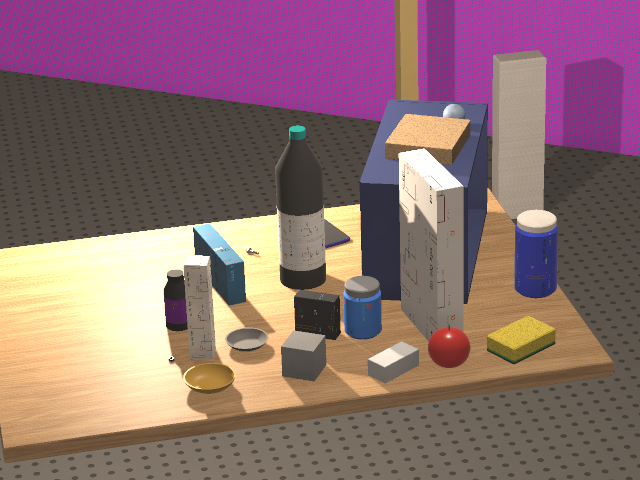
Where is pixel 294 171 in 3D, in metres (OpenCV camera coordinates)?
(-0.047, -0.126, 3.659)

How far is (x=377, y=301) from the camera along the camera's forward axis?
3.556 m

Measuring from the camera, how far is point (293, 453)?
4746 millimetres

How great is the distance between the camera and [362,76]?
648.0 centimetres

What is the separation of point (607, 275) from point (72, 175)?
1745mm

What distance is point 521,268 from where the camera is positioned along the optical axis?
368.2 cm

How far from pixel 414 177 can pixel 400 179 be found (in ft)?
0.242

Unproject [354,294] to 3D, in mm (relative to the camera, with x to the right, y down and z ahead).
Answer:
(61, 97, 3542)

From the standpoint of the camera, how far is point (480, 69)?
6.301 meters

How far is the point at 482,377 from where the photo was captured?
135.84 inches

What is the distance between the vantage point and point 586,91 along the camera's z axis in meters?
6.189

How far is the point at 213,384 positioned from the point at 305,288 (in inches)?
15.04

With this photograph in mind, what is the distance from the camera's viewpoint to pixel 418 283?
11.687 feet

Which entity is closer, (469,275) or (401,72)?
(469,275)

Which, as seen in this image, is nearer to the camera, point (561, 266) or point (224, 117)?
point (561, 266)

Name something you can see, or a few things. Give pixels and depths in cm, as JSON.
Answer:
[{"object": "bottle", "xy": [300, 214], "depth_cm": 369.1}]

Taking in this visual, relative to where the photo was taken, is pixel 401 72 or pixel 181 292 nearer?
pixel 181 292

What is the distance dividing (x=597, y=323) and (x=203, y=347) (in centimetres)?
197.8
